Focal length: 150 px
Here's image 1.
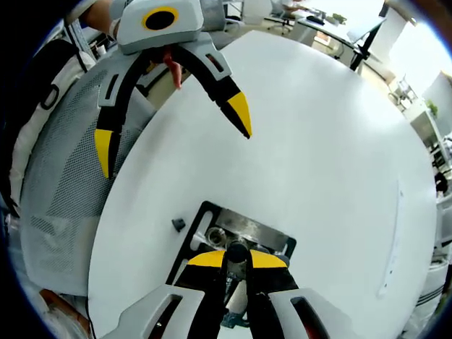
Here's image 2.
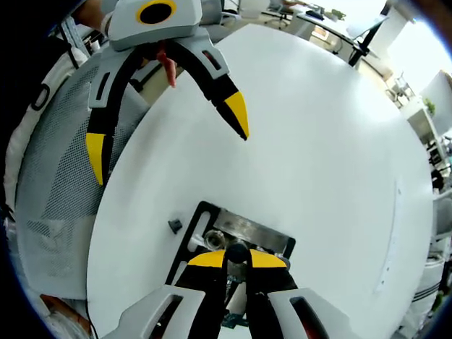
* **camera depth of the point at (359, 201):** 19.8cm
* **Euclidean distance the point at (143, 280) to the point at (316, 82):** 52.8cm
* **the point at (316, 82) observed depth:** 28.5cm
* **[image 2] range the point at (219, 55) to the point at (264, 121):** 14.0cm
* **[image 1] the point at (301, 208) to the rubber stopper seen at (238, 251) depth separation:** 8.6cm
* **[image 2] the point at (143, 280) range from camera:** 15.8cm
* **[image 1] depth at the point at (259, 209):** 19.9cm
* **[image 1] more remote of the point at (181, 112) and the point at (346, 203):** the point at (181, 112)
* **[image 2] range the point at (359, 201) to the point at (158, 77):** 166.4cm
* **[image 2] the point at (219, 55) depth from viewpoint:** 12.2cm
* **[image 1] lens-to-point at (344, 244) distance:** 17.4cm
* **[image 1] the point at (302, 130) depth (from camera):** 24.5cm
